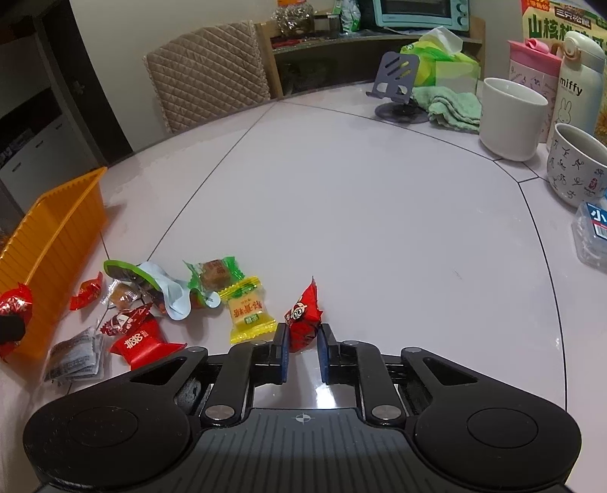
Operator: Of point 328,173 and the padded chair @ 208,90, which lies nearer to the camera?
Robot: Point 328,173
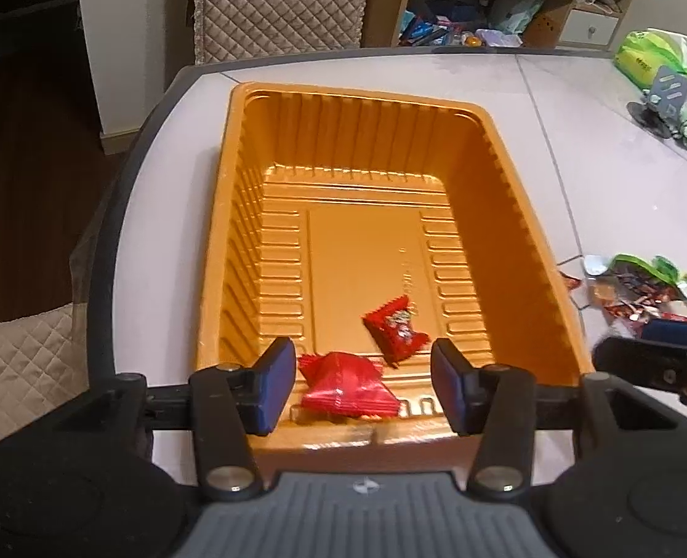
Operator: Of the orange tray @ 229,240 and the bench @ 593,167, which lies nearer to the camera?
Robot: The orange tray
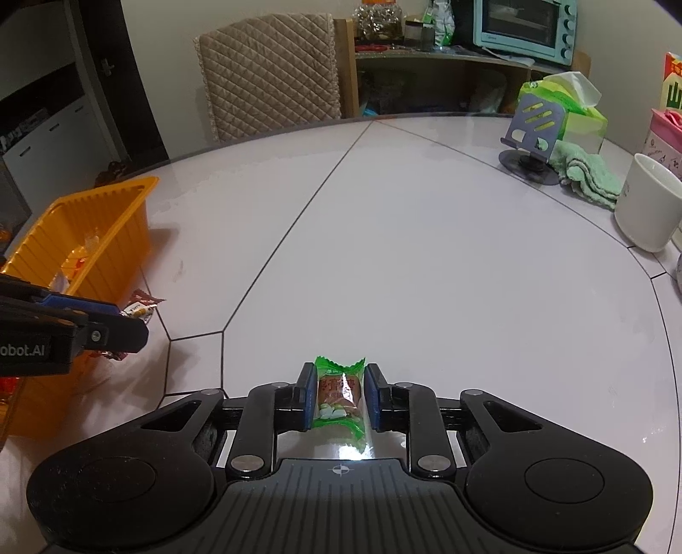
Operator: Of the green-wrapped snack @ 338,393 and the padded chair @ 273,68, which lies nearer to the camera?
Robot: The green-wrapped snack
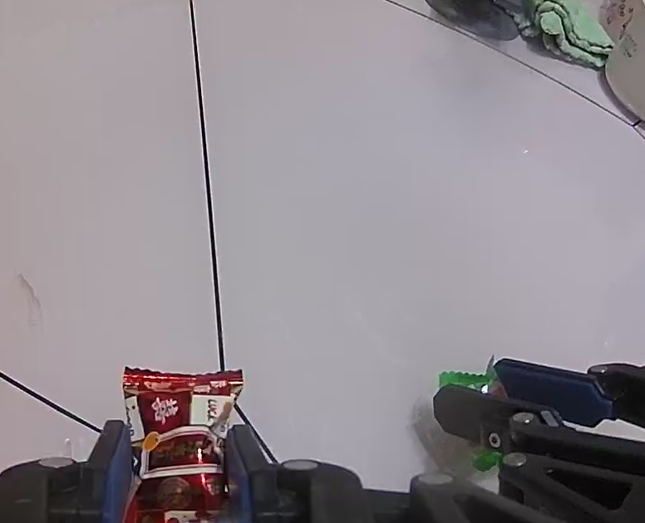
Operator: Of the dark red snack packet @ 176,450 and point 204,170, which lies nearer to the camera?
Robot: The dark red snack packet @ 176,450
